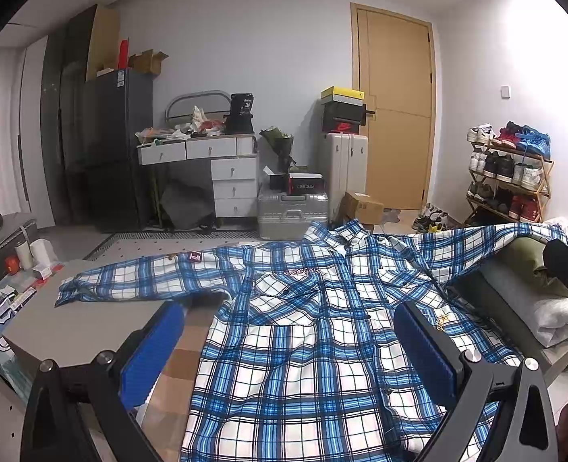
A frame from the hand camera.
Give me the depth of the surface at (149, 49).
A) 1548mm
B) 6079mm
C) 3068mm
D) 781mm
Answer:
A)
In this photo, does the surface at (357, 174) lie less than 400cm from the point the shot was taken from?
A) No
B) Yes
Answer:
B)
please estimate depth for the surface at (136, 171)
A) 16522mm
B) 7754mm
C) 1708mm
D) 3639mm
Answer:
C)
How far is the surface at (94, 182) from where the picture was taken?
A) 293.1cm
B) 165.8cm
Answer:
B)
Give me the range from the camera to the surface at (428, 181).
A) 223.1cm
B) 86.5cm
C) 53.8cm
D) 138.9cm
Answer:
A)
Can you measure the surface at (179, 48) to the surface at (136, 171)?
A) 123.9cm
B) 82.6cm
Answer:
A)
